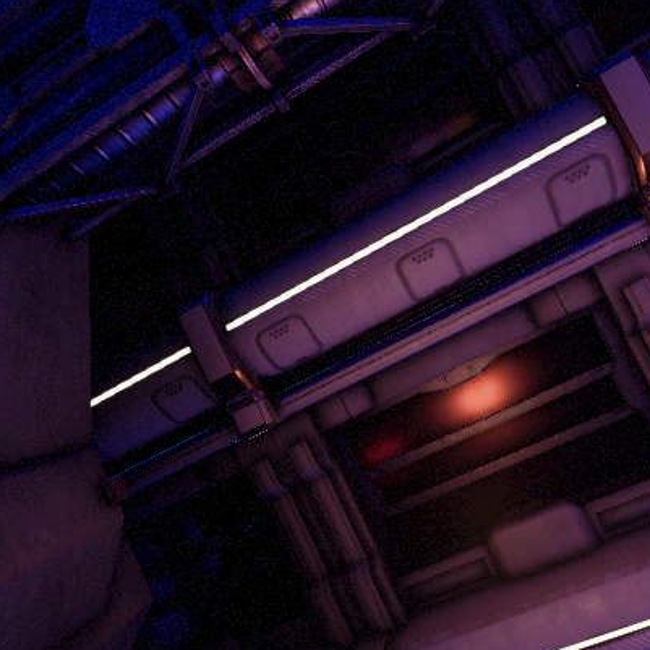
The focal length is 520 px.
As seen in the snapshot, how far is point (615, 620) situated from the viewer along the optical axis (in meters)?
4.92

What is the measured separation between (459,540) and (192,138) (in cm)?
662

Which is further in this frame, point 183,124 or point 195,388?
point 195,388

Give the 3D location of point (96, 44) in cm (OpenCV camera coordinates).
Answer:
(-157, -193, 384)

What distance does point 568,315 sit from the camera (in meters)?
6.16

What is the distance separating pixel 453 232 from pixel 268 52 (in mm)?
2515

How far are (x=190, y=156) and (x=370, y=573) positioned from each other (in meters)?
5.19

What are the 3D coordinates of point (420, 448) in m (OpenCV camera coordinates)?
(1.27, 1.64, 6.68)

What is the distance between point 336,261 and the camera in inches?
229

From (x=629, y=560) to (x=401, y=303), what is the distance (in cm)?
369

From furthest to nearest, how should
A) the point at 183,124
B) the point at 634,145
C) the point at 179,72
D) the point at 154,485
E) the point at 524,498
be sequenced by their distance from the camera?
the point at 154,485 > the point at 524,498 > the point at 634,145 > the point at 183,124 > the point at 179,72

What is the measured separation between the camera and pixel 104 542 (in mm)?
4954

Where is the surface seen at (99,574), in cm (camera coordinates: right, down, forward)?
(-215, 241, 499)

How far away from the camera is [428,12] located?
4039 mm

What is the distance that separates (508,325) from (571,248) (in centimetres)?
125

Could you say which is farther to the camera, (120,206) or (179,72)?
(120,206)

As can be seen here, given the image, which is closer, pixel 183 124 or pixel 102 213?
pixel 183 124

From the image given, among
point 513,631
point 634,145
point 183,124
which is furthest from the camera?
point 513,631

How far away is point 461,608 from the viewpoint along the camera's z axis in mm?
5957

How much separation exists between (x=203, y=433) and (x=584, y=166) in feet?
17.4

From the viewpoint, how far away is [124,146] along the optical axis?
427 centimetres

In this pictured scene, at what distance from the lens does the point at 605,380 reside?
613cm

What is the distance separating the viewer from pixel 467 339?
6464mm
